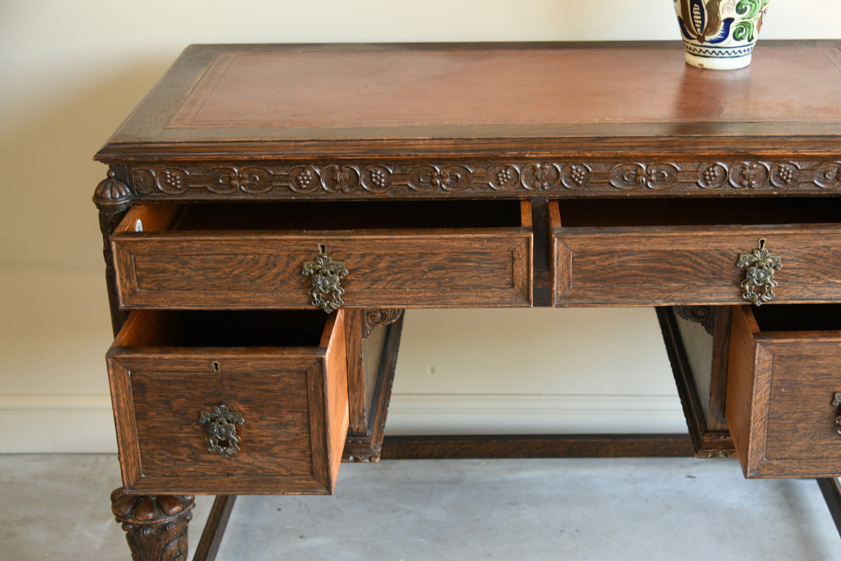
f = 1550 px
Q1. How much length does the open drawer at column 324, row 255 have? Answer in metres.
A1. 0.6 m or so.

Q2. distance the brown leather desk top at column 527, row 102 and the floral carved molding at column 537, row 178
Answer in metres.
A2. About 0.2 m, straight-line.

